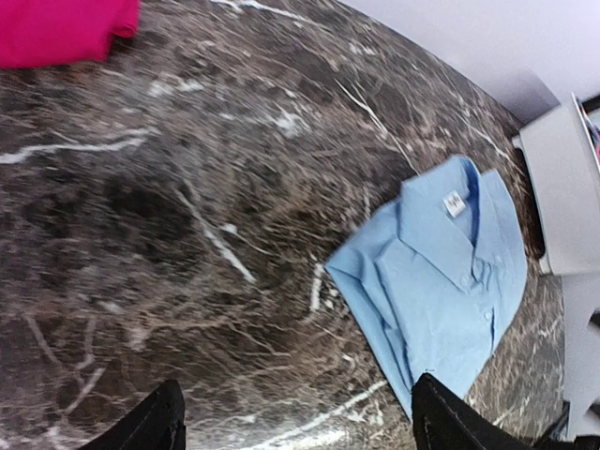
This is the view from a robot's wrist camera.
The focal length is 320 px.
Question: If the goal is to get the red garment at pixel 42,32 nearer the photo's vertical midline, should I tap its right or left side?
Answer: Left

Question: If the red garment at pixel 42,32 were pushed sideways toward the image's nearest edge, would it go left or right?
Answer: Left

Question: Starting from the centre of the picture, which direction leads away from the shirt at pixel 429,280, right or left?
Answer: Left

